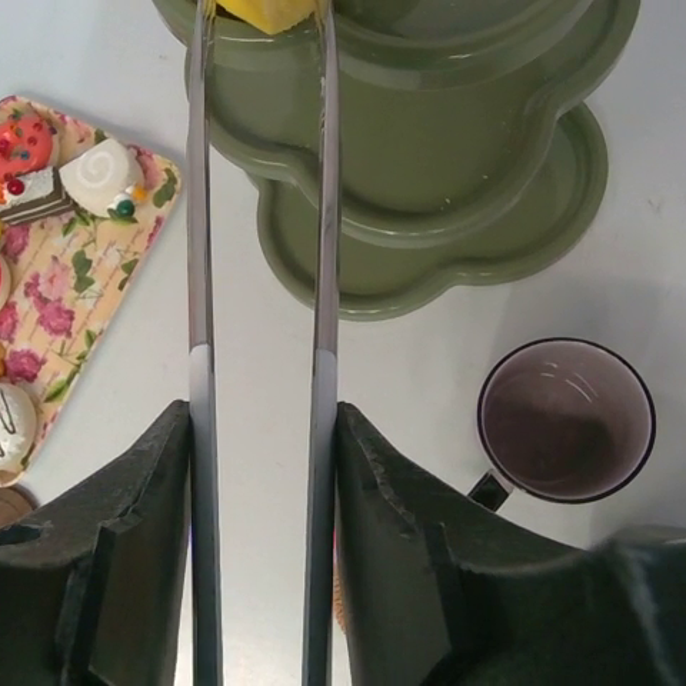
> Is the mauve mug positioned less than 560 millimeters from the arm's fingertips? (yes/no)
Yes.
